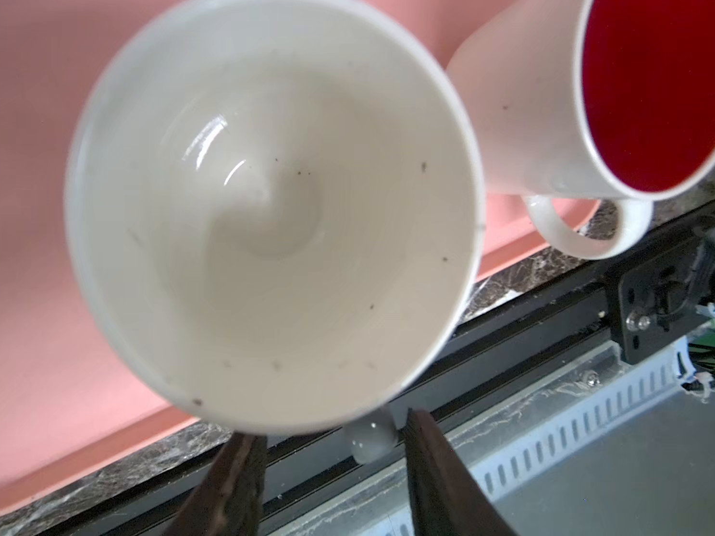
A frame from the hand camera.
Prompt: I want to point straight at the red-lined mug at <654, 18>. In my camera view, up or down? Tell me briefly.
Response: Needs to go up.

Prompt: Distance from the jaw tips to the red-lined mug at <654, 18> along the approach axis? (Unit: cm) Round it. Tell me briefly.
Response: That'd be 9 cm.

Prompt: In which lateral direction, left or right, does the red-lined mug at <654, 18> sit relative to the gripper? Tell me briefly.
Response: Right, judging by the image.

